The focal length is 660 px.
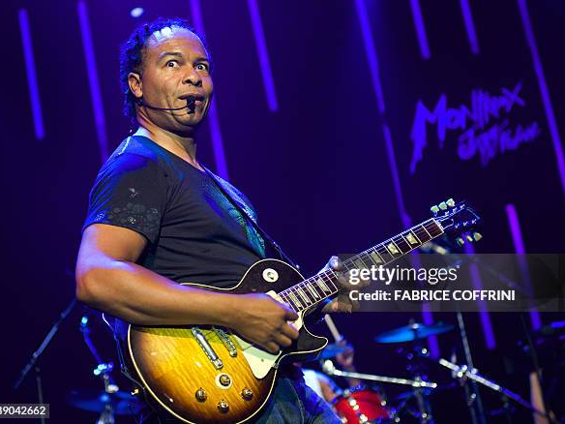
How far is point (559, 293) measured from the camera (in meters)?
7.27

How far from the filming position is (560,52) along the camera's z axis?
25.5 feet

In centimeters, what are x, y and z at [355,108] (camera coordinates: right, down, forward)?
(88, -124, 794)

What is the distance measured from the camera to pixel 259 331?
2.42m

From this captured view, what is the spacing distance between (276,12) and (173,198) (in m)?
5.75

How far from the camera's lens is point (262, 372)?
242 centimetres

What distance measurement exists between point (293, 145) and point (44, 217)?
9.44 ft

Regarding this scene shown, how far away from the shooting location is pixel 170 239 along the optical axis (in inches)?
102

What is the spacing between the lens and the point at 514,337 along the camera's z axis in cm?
770

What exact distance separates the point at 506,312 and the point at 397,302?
4.34ft

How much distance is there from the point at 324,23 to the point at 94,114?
2986 millimetres

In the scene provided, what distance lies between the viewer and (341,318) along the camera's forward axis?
26.1 feet

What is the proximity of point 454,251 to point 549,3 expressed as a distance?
328cm

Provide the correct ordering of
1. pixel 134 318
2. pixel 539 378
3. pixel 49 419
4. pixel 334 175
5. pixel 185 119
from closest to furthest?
1. pixel 134 318
2. pixel 185 119
3. pixel 539 378
4. pixel 49 419
5. pixel 334 175

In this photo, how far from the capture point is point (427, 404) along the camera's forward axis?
734 centimetres

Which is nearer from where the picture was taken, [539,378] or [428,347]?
[539,378]

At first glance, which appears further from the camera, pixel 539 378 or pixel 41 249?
pixel 41 249

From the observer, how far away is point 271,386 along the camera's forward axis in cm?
242

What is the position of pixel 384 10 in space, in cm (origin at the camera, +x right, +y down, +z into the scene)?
(125, -247, 810)

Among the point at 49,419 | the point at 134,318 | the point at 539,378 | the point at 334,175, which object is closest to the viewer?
the point at 134,318

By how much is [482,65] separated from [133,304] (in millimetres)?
6657

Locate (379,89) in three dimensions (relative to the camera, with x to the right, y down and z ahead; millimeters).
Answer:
(1169, -1472, 7954)

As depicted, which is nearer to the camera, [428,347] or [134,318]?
[134,318]
